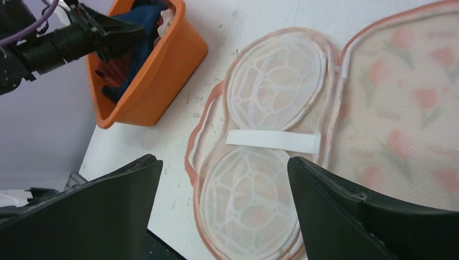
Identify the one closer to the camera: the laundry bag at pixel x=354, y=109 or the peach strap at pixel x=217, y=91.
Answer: the laundry bag
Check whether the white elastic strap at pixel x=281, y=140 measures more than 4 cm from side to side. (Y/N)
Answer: N
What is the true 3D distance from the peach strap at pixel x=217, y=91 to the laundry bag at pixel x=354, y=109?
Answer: about 22.5 cm
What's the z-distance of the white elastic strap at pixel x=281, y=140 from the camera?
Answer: about 28.7 cm
